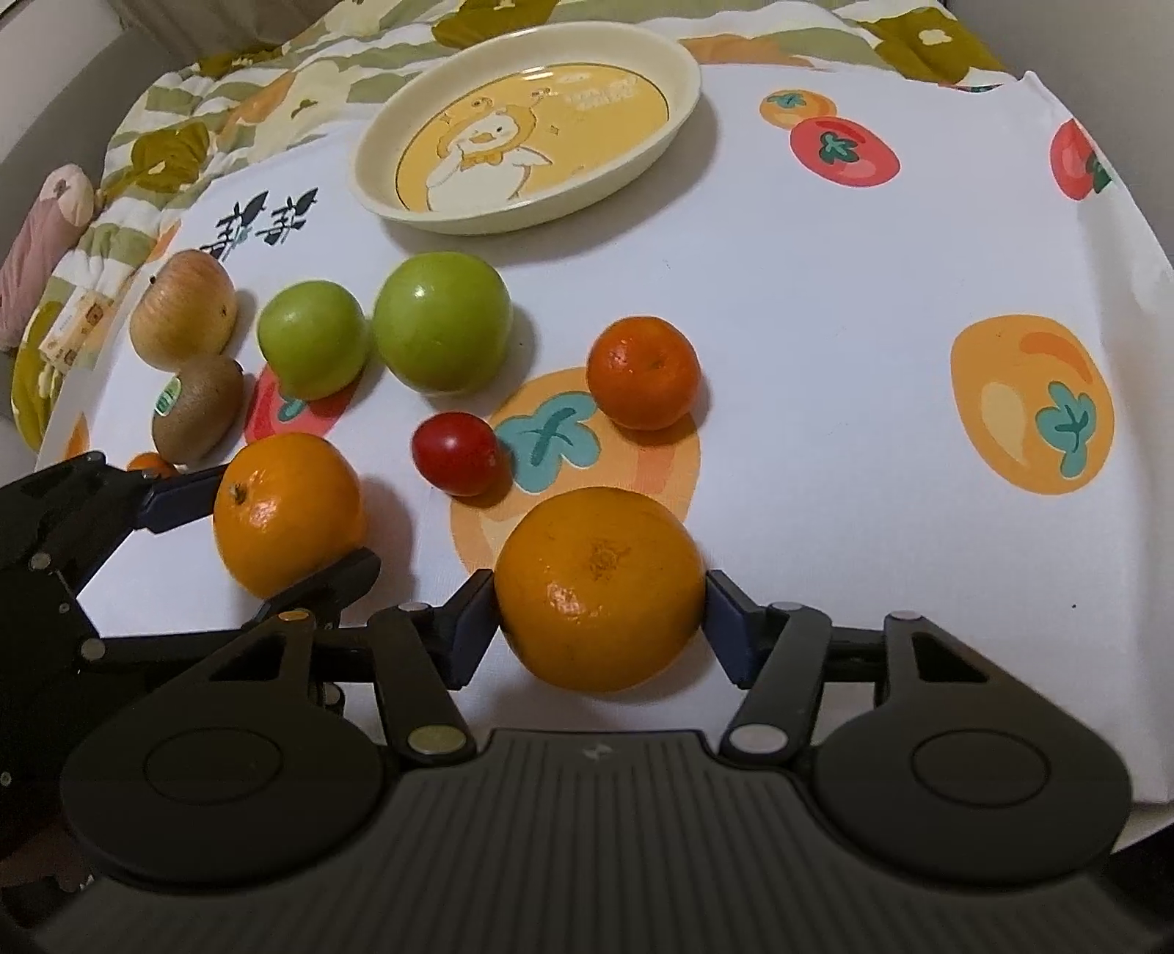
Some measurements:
If this photo were converted to a disparity image with closer points shown lighter, which would be darker, the green apple at pixel (x=442, y=319) or the small orange fruit at pixel (x=596, y=577)?
[A] the small orange fruit [B] the green apple
Answer: B
At a constant speed, which of the green apple at pixel (x=442, y=319) or the small orange fruit at pixel (x=596, y=577) would the camera reach sooner if heading straight for it?
[A] the small orange fruit [B] the green apple
Answer: A
